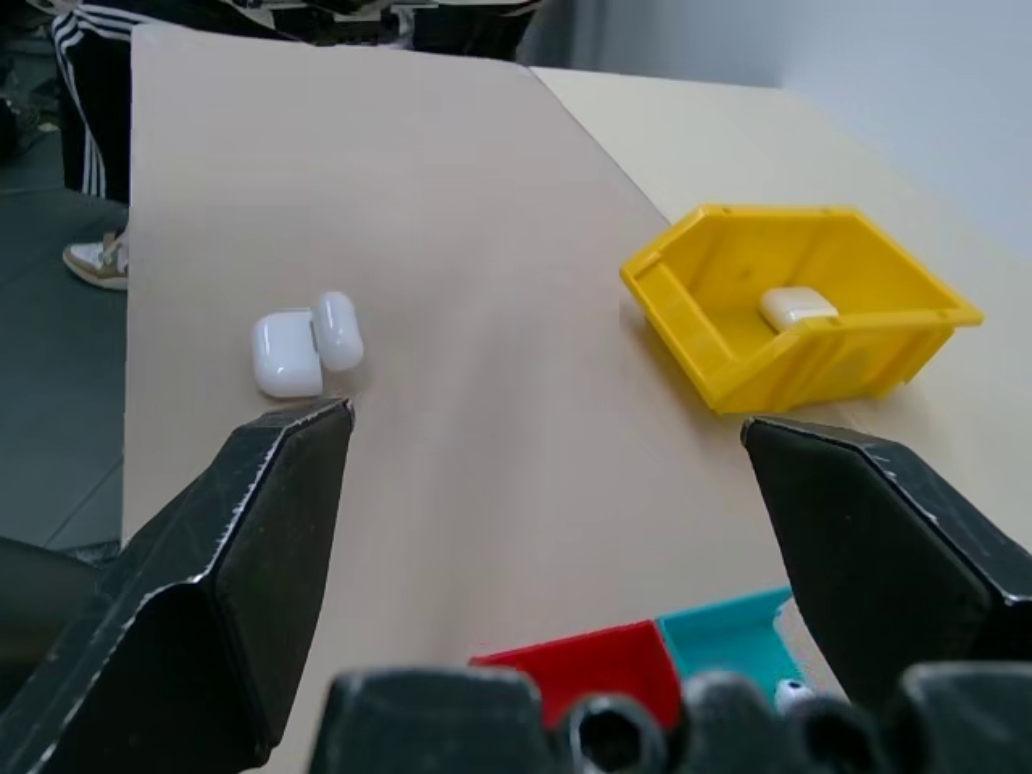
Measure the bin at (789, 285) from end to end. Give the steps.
True size ≈ 15.1 cm
Opposite edges: (729, 205), (873, 397)
Size in the image = sqrt((873 - 729)^2 + (397 - 205)^2) = 240 px
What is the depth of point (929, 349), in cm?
38.4
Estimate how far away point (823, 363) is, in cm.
34.9
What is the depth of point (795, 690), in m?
0.240
